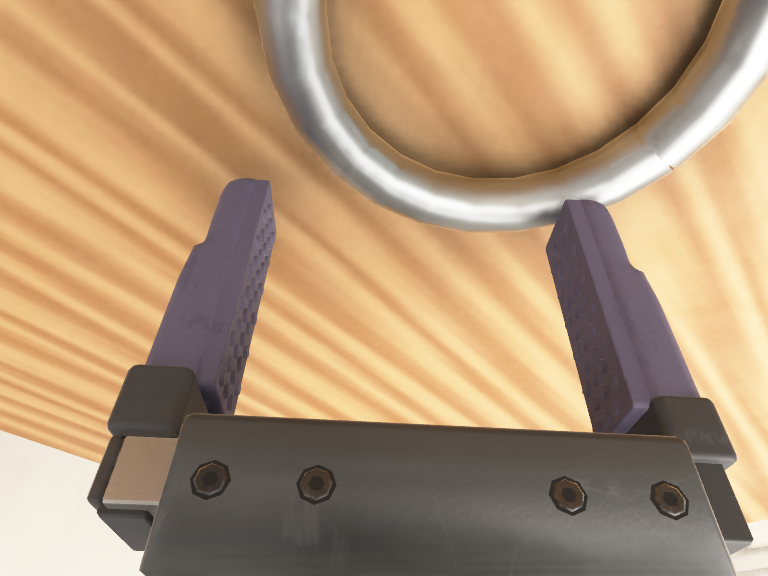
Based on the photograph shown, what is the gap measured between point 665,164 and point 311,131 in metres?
0.079

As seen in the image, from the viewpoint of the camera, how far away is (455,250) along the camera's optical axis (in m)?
0.158

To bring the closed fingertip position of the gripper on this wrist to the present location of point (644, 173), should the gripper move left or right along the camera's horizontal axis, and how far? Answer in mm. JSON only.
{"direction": "right", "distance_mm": 52}

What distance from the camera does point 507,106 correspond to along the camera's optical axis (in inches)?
4.81

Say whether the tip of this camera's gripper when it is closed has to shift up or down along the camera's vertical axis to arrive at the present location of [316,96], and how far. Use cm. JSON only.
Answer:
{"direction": "up", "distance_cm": 2.2}

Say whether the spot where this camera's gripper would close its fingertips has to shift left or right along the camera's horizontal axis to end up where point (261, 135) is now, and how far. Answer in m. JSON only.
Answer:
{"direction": "left", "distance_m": 0.038}

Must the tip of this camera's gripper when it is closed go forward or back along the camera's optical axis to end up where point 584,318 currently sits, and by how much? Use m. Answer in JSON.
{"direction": "back", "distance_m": 0.021}

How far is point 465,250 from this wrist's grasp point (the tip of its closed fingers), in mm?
34

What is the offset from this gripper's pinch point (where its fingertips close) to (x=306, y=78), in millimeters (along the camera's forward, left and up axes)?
(-24, 23, 24)

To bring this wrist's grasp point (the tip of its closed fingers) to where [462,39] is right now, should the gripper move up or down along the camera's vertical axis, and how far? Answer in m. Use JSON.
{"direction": "up", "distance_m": 0.035}

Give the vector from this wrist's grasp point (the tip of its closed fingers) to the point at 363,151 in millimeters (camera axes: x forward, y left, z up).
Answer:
(-10, 12, 13)

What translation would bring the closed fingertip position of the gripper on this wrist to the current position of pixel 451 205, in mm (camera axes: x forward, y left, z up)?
(0, -9, 2)

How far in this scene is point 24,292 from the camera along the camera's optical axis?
0.585 ft

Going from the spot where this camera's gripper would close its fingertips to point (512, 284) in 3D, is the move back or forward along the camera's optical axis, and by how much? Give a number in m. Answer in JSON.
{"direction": "forward", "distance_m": 0.040}

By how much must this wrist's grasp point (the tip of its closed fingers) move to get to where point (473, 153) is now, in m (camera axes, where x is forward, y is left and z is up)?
(0.003, -0.015, 0.016)

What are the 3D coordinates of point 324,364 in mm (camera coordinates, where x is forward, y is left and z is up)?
(207, 23, -30)

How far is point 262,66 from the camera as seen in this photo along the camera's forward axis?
11.7 cm

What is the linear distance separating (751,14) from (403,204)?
7.6 cm

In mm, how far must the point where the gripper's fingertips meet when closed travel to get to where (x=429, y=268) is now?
38
